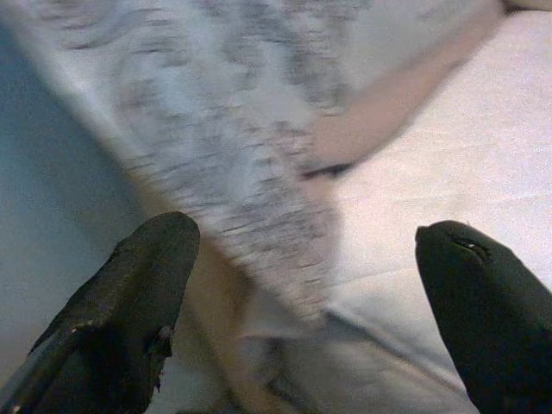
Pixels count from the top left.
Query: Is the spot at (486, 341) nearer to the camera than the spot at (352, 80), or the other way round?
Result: the spot at (486, 341)
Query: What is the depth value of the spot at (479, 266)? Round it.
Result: 7 centimetres
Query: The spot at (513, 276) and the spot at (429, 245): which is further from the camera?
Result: the spot at (429, 245)
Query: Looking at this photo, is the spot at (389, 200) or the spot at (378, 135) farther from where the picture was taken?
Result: the spot at (378, 135)
